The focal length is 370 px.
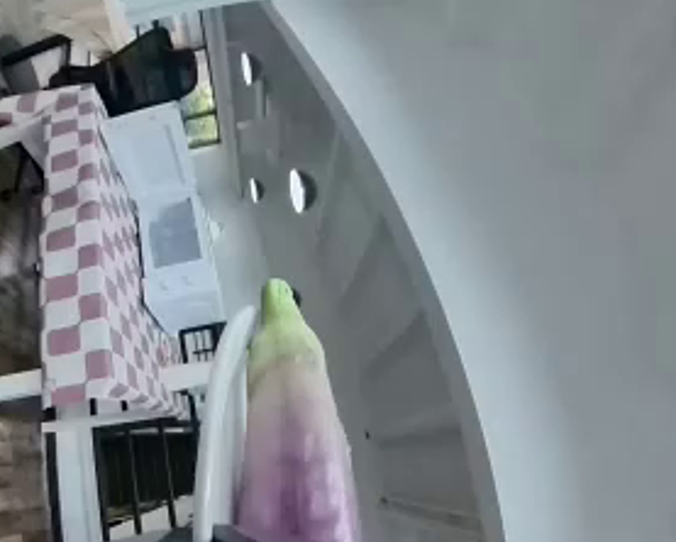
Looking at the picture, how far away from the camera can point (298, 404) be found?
124 millimetres

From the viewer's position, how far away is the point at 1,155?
1.410 meters

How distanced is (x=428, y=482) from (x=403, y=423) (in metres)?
0.867

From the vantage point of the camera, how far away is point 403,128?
2840 millimetres

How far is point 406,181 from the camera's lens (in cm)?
253.9

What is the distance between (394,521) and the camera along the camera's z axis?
5092 mm

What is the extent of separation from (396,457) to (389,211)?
421.5cm

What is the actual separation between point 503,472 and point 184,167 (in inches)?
77.91

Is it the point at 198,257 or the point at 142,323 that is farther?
the point at 198,257

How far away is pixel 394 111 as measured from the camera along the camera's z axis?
2.930 m

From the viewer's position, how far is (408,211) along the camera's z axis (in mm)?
2409

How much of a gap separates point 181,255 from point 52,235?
0.488m

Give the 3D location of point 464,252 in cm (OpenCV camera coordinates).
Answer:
(75.5, -11.7, 234.0)

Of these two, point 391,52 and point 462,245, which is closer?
point 462,245

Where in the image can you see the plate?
(213, 445)

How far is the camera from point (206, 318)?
131.2 centimetres

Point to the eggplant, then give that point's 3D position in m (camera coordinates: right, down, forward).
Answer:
(291, 421), at (-0.014, 0.051, 0.121)

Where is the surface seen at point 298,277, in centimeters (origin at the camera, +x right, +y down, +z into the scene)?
(-66.5, 10.1, 659.1)

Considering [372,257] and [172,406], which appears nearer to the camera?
[172,406]
